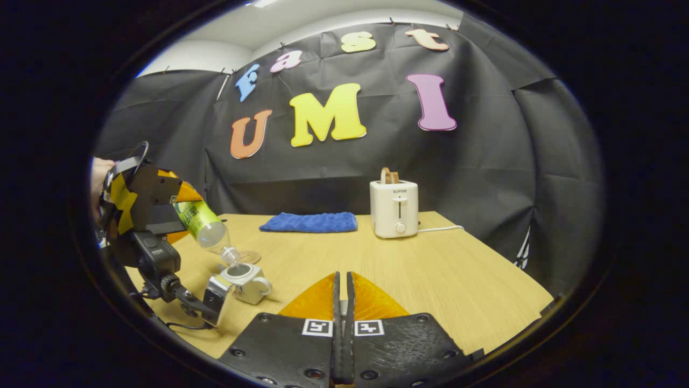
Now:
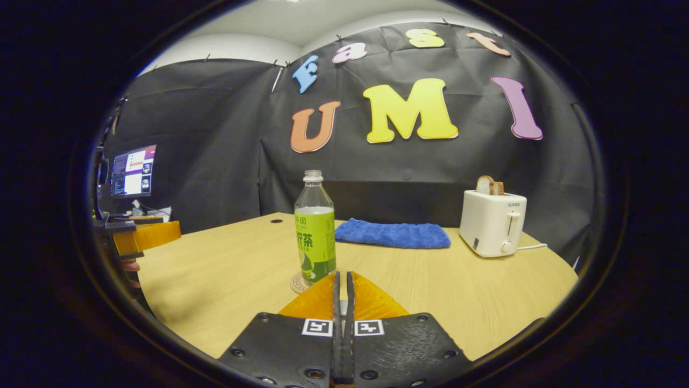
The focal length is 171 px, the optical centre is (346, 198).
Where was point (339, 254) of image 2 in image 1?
[263, 242]
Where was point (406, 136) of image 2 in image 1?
[322, 138]
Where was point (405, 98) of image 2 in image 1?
[323, 104]
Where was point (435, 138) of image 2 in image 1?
[346, 138]
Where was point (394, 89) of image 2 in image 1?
[315, 97]
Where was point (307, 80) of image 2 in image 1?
[247, 89]
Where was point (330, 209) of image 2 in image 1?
moved
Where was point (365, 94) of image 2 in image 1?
[291, 102]
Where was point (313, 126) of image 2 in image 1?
[248, 134]
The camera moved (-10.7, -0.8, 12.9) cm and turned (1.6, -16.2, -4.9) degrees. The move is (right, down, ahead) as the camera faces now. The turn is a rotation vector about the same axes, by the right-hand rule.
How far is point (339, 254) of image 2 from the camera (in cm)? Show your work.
Match in image 1: (263, 242)
Lens distortion: too large to triangulate
Estimated depth ≈ 40.4 cm
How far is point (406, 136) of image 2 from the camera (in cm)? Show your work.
Match in image 1: (322, 138)
Lens distortion: too large to triangulate
Estimated depth ≈ 56.9 cm
